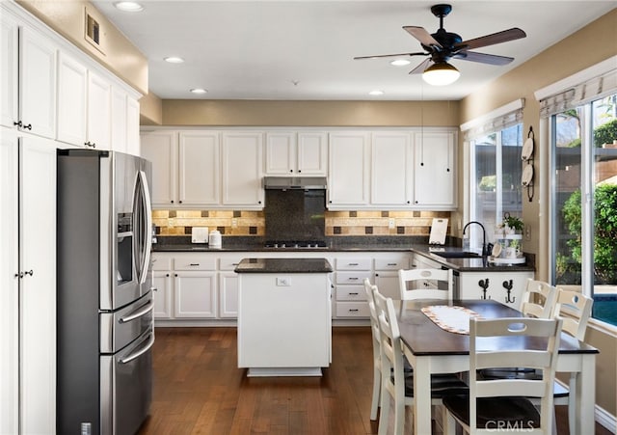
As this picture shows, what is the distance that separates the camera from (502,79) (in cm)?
512

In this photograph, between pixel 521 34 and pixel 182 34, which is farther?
pixel 182 34

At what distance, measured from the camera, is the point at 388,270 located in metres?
6.24

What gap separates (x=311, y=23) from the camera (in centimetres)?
371

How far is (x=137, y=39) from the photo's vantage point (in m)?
4.05

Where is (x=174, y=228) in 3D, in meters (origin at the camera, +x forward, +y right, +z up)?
(6.74, -1.69, -0.13)

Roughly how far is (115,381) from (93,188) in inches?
42.5

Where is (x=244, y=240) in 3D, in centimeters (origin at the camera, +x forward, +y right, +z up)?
(675, -81, -29)

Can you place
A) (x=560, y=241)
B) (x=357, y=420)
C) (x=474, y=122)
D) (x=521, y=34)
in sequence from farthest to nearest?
(x=474, y=122) → (x=560, y=241) → (x=357, y=420) → (x=521, y=34)

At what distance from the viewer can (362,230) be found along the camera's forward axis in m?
6.85

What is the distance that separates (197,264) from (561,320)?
4531 millimetres

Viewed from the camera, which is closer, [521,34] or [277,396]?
[521,34]

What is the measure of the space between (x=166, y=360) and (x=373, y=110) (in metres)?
3.68

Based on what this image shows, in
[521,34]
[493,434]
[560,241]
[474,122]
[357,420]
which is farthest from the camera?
[474,122]

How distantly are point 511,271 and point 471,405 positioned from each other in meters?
2.42

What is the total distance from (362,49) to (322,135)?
7.28 feet

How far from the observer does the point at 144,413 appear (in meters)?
3.46

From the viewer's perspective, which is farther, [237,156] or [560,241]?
[237,156]

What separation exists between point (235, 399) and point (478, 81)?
12.6 feet

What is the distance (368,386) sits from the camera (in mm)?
4160

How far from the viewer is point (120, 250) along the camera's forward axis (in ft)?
10.3

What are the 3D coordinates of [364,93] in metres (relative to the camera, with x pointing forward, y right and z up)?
(6.00, 0.63, 1.39)

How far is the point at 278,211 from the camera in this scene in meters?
6.74
